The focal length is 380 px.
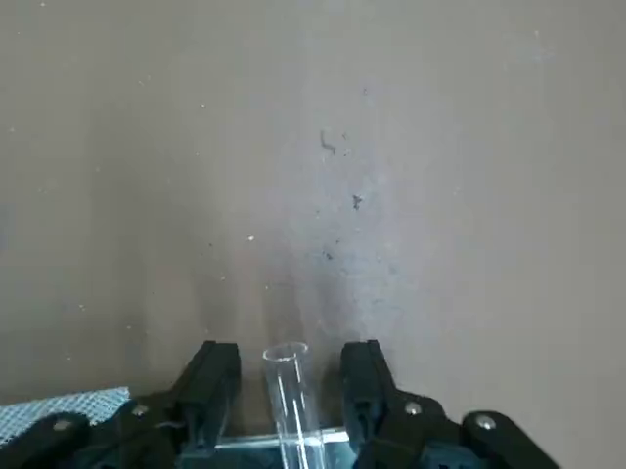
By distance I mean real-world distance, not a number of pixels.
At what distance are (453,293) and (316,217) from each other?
8.0 cm

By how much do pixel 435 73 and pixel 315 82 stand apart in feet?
0.220

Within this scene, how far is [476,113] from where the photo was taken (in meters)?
0.206

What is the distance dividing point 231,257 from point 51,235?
0.304 feet

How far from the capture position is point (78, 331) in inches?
7.31

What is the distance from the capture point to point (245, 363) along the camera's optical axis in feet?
0.609

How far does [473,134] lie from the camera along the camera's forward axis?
0.672 ft

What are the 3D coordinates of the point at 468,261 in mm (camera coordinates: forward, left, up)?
(196, -79, -12)

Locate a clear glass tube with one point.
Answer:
(290,401)

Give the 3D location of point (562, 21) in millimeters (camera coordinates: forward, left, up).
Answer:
(215, -142, 124)

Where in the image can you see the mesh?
[37,411]

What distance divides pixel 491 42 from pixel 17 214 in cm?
27.2

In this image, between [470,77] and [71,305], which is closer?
[71,305]

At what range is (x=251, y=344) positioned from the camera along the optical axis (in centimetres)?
18.7

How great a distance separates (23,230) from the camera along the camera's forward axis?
0.628 ft

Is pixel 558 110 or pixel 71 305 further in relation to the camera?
pixel 558 110

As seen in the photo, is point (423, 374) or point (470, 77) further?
point (470, 77)

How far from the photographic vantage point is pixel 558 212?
20.0 centimetres

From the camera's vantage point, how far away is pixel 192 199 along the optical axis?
19.6 centimetres
